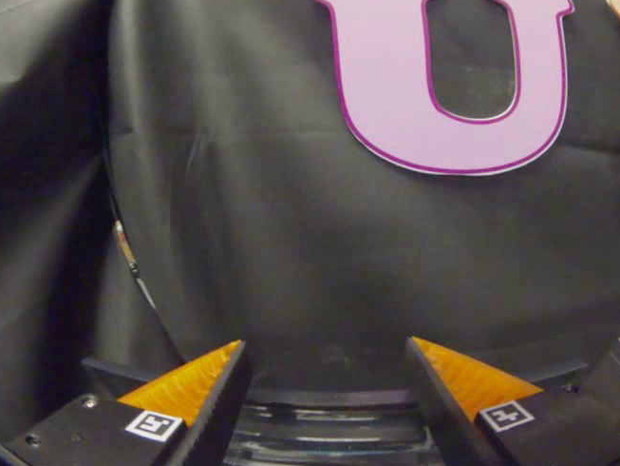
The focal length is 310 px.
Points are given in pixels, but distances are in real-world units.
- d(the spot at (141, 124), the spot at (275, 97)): 15 centimeters
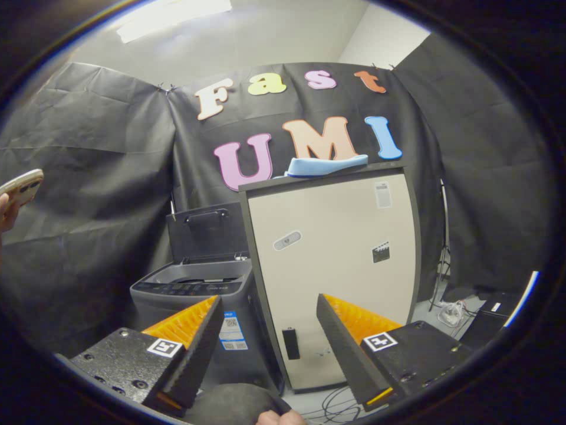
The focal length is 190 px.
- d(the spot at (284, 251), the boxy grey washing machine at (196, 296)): 23 centimeters
